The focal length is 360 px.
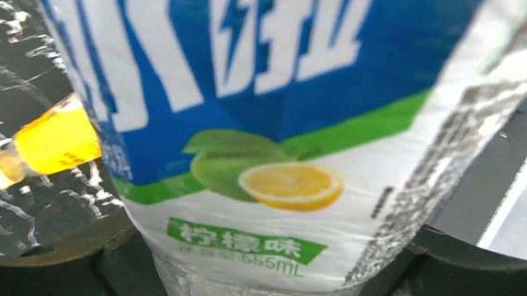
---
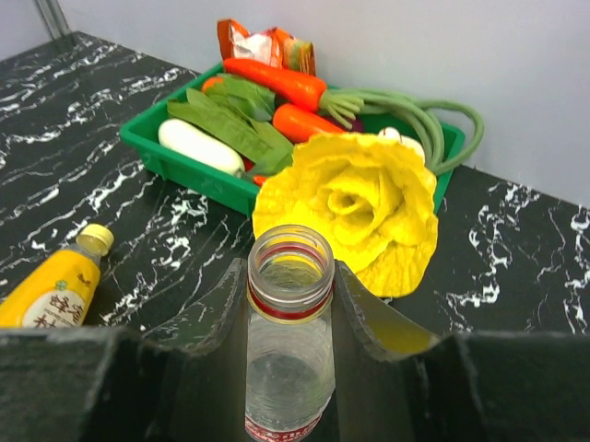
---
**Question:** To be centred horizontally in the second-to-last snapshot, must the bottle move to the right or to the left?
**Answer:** right

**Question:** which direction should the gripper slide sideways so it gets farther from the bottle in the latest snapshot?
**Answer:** right

